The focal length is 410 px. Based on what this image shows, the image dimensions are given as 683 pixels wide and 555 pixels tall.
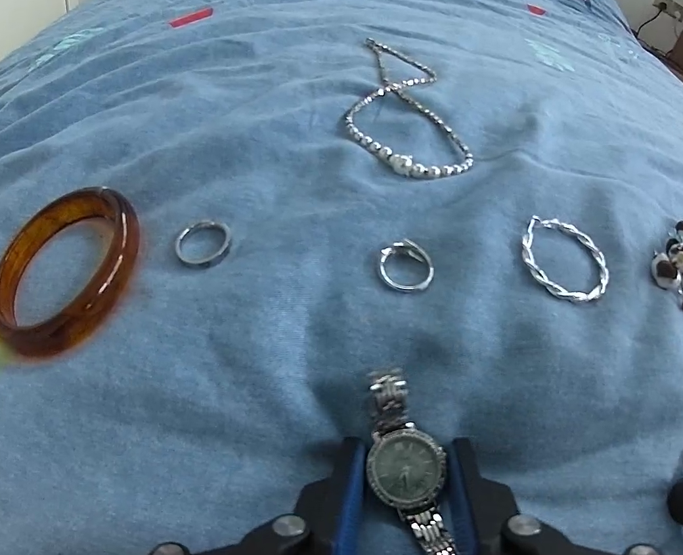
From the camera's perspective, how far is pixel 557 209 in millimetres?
156

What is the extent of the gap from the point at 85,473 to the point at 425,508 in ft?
0.33

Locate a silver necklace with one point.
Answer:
(406,119)

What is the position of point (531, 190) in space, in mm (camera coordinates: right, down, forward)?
(82, -41, 162)

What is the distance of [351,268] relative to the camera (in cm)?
13.5

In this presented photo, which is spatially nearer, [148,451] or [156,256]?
[148,451]

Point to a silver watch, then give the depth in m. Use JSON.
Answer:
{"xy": [406, 472], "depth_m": 0.097}

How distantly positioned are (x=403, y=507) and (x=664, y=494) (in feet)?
0.30

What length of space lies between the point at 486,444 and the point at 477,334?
0.116 feet

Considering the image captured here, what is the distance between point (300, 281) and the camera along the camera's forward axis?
131mm

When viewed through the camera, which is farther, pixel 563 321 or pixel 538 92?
pixel 538 92

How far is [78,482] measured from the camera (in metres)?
0.09

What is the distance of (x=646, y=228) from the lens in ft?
0.52

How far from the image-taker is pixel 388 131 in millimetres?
182

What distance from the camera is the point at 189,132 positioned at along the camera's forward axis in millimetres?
177

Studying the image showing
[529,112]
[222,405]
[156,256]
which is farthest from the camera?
[529,112]

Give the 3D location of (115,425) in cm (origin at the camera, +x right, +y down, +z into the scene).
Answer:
(-6.9, 3.9, 10.0)

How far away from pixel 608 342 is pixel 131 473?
161 millimetres

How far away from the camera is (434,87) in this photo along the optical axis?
0.22 meters

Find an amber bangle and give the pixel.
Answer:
(64,280)
